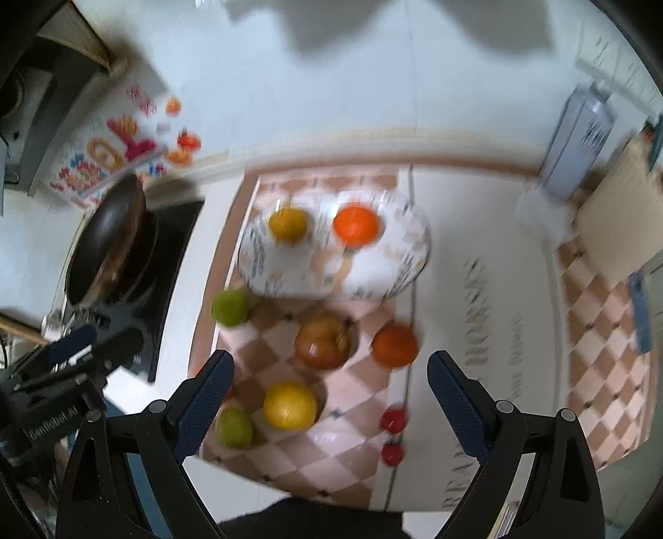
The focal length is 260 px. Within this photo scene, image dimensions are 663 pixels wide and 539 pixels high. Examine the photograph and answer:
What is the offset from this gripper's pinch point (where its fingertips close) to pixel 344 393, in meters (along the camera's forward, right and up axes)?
(0.171, 0.017, -0.105)

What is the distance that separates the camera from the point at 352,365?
1.020 feet

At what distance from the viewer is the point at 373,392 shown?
29.3 cm

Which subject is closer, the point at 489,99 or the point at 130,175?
the point at 489,99

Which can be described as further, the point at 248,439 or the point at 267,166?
the point at 267,166

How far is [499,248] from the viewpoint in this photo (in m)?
0.314

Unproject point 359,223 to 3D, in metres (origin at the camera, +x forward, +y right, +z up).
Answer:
(0.319, 0.037, 0.074)

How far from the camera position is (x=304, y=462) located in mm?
276

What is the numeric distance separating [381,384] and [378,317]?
8.6 cm

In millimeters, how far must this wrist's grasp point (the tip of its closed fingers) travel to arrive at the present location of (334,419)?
213

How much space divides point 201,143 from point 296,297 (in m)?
0.390

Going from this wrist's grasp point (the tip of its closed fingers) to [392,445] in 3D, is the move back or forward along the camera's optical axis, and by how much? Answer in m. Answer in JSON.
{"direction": "forward", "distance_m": 0.121}

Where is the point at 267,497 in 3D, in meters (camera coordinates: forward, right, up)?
(0.265, -0.091, -0.316)

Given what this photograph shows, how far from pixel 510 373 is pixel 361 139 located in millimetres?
432

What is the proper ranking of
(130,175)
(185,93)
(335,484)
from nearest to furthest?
(335,484), (185,93), (130,175)

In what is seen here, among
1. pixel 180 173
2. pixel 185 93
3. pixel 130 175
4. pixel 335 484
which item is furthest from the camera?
pixel 180 173

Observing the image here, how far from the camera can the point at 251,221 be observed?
43.7 centimetres

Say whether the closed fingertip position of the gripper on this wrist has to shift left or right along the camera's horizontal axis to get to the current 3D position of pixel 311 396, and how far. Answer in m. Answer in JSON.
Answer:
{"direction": "left", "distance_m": 0.022}

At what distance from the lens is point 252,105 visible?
0.349 metres

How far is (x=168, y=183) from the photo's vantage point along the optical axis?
0.538 meters

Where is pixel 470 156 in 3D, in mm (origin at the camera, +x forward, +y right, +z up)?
(378, 257, 230)

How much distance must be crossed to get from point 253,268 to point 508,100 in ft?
1.615

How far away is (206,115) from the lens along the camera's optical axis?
36.3 centimetres

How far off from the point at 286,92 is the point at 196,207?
1.033 feet

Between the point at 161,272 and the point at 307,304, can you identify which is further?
the point at 161,272

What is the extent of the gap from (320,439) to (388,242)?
0.282 m

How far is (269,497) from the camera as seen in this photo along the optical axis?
26.5 cm
